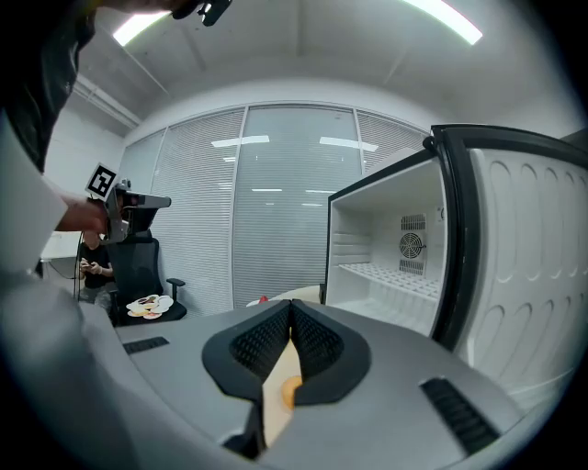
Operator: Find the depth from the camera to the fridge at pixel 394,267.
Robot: about 43 cm
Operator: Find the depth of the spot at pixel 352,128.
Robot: about 109 cm
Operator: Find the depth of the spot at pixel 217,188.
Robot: about 109 cm
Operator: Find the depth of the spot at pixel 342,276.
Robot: about 51 cm
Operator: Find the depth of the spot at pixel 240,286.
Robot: about 109 cm
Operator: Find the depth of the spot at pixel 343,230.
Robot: about 51 cm
